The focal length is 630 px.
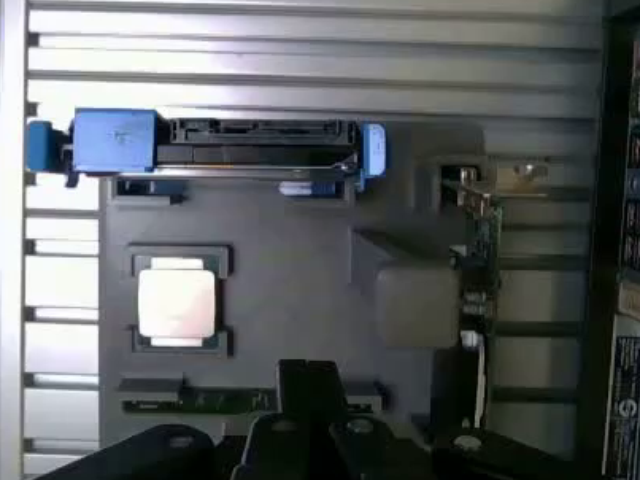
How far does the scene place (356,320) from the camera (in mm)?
361

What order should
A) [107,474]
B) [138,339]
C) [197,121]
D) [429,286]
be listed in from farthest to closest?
[138,339] → [429,286] → [197,121] → [107,474]

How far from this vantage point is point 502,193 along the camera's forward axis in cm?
24.0

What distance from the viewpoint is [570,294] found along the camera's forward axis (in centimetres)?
37.9

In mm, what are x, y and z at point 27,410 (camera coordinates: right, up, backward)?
(-173, -102, -360)

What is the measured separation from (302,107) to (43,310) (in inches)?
7.61

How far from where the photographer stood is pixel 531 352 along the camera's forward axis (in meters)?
0.38

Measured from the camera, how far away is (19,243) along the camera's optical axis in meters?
0.35

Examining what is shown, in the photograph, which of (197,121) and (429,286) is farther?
(429,286)

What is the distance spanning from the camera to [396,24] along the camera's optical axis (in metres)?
0.35

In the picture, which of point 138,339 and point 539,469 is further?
point 138,339

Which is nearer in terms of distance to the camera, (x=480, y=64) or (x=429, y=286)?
(x=429, y=286)

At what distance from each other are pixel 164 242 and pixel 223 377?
0.276 ft

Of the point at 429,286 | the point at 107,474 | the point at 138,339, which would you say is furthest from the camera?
the point at 138,339

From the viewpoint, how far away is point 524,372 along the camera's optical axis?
38.2 centimetres

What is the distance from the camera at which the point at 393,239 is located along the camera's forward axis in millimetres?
359

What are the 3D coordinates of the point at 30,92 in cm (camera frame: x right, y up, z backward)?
(-16.7, 8.5, -34.3)

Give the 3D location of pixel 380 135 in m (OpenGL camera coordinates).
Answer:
(0.018, 0.032, -0.195)

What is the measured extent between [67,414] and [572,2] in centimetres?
37.7

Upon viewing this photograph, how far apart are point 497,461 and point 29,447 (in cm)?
34.3

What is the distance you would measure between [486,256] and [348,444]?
200 mm

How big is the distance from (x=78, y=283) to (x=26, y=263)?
3.4 centimetres

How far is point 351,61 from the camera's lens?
1.165ft
